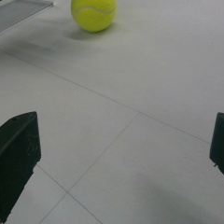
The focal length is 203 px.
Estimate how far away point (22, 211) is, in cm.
14.4
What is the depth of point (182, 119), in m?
0.178
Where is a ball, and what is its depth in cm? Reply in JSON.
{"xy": [93, 14], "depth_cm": 27.8}
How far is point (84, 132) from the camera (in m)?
0.185
